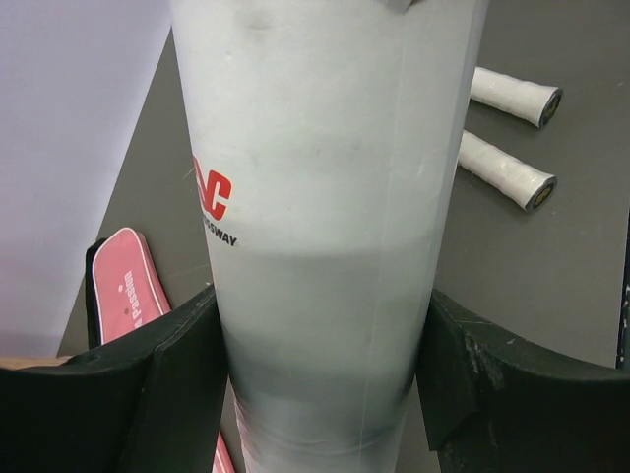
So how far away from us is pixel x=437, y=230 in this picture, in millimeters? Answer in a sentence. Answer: The camera is separated from pixel x=437, y=230 by 89 mm.
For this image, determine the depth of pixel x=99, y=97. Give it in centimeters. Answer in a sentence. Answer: From where the picture was taken, pixel x=99, y=97 is about 66.6 cm away.
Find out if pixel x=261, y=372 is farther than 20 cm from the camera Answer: no
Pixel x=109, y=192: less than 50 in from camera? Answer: yes
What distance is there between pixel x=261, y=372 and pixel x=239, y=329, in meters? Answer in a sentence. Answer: A straight line from pixel x=261, y=372 to pixel x=239, y=329 would be 0.013 m long.
